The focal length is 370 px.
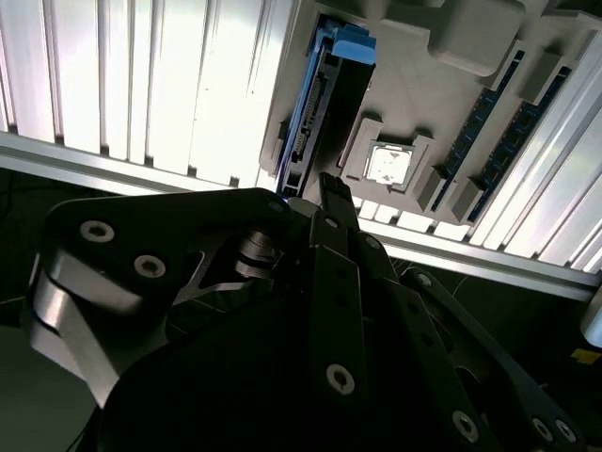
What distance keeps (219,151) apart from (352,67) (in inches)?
8.10

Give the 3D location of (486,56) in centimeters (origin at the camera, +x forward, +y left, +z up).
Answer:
(15.4, -7.8, 7.0)

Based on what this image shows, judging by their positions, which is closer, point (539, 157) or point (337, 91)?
point (337, 91)

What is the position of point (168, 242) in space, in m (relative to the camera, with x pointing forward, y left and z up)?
(0.081, 0.028, -0.004)

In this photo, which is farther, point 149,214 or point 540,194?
point 540,194

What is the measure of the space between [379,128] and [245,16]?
0.133 meters

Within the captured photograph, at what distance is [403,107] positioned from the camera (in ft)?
0.990

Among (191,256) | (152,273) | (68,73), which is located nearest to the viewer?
(152,273)

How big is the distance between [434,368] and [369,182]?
0.268 meters

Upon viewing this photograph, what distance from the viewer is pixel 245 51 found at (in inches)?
11.37

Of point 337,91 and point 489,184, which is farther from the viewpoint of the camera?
point 489,184

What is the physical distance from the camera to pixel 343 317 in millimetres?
80

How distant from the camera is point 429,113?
304mm

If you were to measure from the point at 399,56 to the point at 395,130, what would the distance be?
58 mm

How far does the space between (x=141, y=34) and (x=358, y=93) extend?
0.706ft

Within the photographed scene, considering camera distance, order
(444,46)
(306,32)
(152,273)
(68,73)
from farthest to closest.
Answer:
(68,73) > (306,32) > (444,46) > (152,273)

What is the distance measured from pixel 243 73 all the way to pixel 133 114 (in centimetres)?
10.2

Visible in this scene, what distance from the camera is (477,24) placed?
14.8 centimetres

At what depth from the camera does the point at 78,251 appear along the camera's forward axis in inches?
2.66

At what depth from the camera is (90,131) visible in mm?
324

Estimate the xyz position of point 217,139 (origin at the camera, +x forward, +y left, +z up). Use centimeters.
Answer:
(32.7, 7.2, 7.4)

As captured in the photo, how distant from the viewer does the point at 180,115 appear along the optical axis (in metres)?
0.316

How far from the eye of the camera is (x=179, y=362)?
63 millimetres
